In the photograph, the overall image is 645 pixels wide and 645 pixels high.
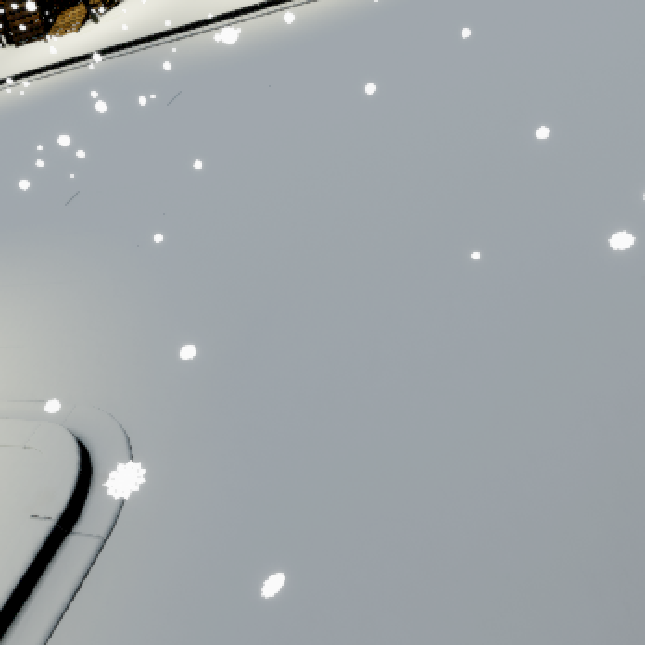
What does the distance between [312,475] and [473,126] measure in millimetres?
5943

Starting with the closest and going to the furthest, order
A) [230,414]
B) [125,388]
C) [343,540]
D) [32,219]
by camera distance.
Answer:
[343,540], [230,414], [125,388], [32,219]

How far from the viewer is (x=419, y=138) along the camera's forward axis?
29.3 ft

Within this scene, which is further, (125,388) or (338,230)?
(338,230)

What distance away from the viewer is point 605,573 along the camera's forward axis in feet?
11.9

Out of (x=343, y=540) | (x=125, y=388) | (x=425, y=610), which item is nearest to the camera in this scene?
(x=425, y=610)

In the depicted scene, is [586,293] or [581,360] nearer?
[581,360]

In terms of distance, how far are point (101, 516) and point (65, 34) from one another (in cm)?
2640

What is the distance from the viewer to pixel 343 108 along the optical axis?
35.4 feet

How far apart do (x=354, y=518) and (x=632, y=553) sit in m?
1.98

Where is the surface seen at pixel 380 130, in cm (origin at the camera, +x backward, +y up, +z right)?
(-959, 305, 96)

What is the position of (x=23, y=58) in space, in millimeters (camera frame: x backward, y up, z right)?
(-25680, 10808, -12240)

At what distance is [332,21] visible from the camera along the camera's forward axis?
49.8ft

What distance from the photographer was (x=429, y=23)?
1263cm

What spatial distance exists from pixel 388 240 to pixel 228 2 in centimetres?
1617

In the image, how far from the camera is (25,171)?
577 inches

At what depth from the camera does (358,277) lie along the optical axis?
6.92 meters

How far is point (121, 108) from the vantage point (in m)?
15.9

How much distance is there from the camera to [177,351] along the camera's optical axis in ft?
23.3

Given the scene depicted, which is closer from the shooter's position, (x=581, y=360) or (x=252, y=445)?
(x=581, y=360)

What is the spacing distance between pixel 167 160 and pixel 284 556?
929 cm

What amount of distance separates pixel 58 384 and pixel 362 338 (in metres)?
3.93

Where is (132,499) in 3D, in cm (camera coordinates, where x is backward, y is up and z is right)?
(-559, -167, -176)
